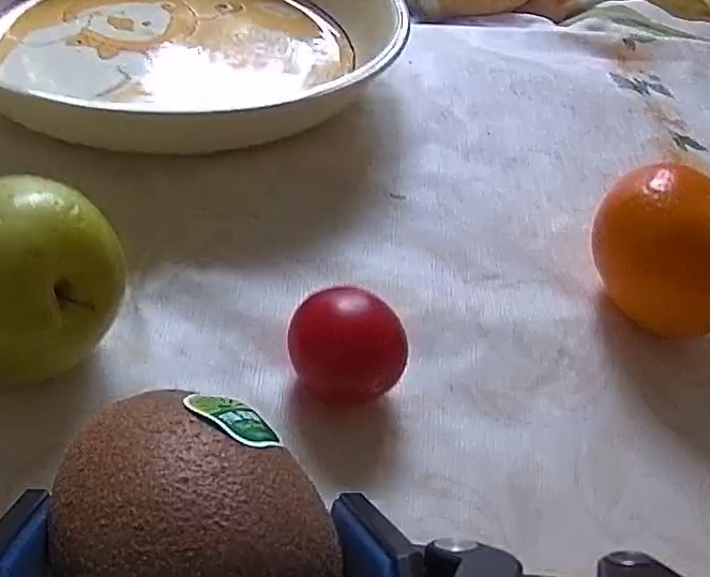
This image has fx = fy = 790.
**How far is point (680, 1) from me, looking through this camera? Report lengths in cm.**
Roughly 98.2 centimetres.

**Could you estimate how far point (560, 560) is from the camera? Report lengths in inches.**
Roughly 7.4 inches.

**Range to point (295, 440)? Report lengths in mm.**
Roughly 198 millimetres.

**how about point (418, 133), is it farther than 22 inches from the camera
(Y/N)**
N.

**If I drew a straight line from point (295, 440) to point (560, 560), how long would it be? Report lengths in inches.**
Roughly 2.9 inches.

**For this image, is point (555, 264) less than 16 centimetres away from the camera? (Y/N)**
N.

